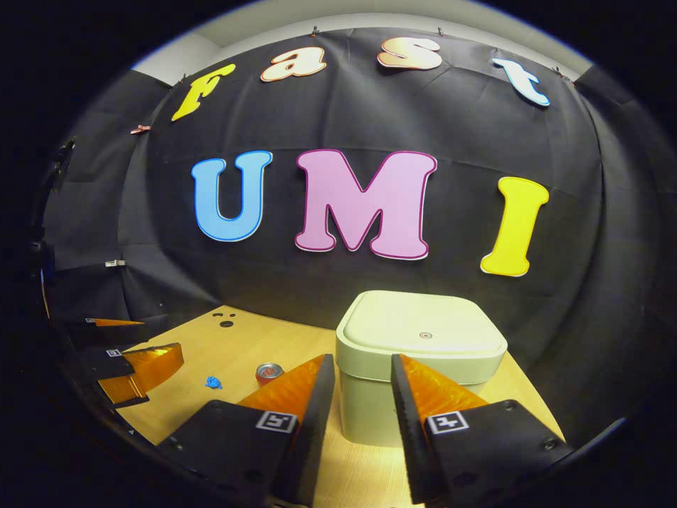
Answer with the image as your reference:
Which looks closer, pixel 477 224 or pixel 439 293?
pixel 477 224

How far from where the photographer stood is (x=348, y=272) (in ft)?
2.017

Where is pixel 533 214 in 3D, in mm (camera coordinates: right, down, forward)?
(494, -125, 415)

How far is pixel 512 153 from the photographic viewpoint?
390 mm

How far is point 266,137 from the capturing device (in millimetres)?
545

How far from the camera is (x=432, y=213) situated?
502mm

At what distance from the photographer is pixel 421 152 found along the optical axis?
46.2cm

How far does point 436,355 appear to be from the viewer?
19.0 cm

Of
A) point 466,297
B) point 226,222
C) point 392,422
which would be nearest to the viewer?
point 392,422

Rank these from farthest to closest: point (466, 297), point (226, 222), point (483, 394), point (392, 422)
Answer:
point (226, 222) > point (466, 297) > point (483, 394) > point (392, 422)

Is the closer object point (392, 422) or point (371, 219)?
point (392, 422)

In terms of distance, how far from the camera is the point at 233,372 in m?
0.480

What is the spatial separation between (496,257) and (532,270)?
0.135m

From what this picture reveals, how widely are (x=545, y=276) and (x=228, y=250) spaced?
3.255ft

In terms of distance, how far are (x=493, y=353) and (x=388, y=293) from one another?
21.7 centimetres

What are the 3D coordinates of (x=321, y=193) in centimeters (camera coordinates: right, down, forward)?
(-4.4, -17.2, 55.5)

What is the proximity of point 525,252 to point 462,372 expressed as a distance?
0.482 metres

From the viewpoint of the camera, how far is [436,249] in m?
0.527

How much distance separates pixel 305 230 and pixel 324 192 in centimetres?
12.3

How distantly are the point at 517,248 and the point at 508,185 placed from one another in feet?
0.621

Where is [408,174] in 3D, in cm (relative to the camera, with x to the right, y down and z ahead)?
(16.0, -21.3, 48.5)

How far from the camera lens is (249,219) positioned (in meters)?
0.622

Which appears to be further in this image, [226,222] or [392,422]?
[226,222]
